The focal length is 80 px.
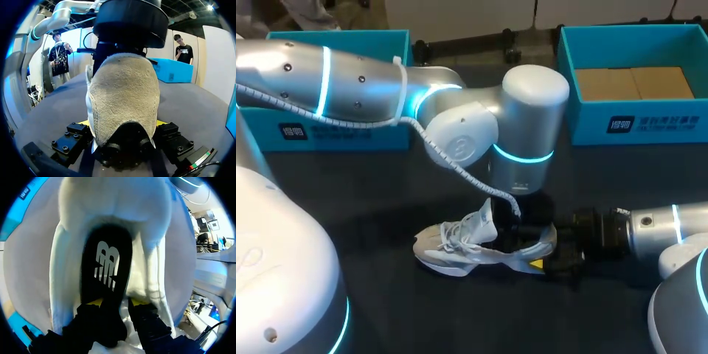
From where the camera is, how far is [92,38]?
1.524m

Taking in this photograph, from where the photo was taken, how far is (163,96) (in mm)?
251

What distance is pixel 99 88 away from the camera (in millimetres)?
62

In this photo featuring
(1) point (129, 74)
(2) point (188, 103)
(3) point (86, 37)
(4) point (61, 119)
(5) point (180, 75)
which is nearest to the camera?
(1) point (129, 74)

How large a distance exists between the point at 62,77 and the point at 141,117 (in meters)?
1.661

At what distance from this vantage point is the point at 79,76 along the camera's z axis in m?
0.602

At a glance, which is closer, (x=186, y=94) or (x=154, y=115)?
(x=154, y=115)

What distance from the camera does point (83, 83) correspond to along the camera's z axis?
15.68 inches

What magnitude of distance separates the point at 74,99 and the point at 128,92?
0.800ft

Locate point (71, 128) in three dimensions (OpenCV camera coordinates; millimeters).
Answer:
(-55, 41, 63)

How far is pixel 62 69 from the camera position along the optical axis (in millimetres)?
1087

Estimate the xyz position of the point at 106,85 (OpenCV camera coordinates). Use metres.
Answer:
(-0.013, -0.004, 0.061)

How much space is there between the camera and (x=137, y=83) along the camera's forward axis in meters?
0.062

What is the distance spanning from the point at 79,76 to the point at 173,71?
72.4cm

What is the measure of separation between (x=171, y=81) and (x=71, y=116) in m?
0.509

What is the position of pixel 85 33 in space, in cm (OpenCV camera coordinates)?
(-95.1, -145.6, 141.1)

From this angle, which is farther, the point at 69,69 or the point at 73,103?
the point at 69,69

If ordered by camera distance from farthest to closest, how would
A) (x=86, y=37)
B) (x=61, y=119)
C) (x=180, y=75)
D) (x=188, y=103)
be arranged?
(x=86, y=37), (x=180, y=75), (x=188, y=103), (x=61, y=119)

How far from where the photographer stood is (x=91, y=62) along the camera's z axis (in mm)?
1793

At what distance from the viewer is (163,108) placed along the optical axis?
7.43 inches

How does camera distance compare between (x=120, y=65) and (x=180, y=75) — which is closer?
(x=120, y=65)

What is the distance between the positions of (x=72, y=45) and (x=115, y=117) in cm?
212.0
